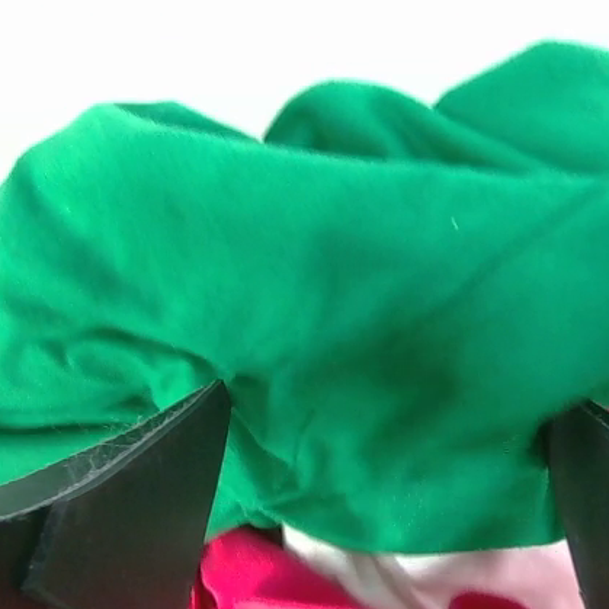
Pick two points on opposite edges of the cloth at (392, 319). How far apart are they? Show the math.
Real size: about 11.6 cm
Opposite edges: (392, 92), (392, 551)
Size in the image = 551 - 92 = 459 px
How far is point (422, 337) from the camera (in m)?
0.12
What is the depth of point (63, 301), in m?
0.14
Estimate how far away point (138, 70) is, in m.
0.27
